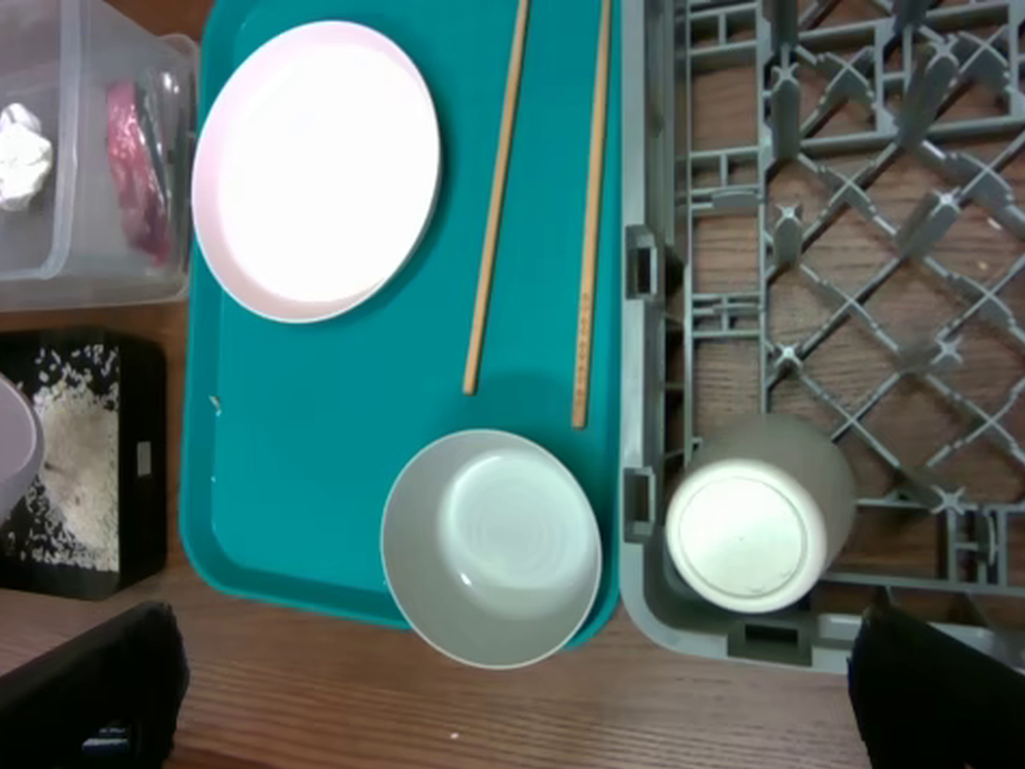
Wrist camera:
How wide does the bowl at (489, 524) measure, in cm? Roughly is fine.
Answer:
Around 11cm
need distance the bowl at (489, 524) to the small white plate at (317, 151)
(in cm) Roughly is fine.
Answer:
Around 26cm
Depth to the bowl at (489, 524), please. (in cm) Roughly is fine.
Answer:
Around 39cm
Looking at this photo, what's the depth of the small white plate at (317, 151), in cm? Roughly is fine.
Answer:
Around 44cm
